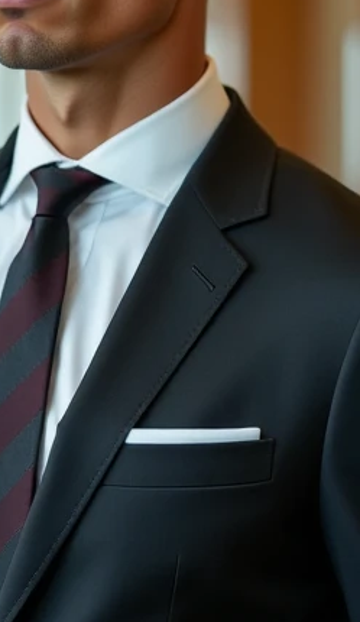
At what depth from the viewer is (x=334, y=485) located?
3.84 ft

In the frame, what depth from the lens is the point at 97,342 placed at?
1296 millimetres

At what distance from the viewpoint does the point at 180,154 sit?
4.37ft

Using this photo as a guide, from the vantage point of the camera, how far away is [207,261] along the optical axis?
125 cm

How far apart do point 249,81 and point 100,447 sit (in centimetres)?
533

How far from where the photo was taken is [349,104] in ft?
19.7

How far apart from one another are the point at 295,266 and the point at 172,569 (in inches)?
9.8

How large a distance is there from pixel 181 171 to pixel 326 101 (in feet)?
16.5

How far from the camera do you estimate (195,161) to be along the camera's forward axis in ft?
4.38

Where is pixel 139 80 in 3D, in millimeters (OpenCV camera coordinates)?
(-33, -188, 1321)

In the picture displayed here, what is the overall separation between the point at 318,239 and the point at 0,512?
1.06ft

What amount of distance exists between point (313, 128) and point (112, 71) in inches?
202

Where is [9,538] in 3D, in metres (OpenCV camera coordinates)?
(-0.13, 0.17, 1.23)

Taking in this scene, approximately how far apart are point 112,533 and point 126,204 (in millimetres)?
303

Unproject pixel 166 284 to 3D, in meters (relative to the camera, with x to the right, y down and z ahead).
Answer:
(-0.01, -0.02, 1.25)

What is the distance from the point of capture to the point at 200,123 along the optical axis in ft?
4.41

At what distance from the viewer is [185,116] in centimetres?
133

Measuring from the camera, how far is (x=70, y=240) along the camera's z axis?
1.33 m
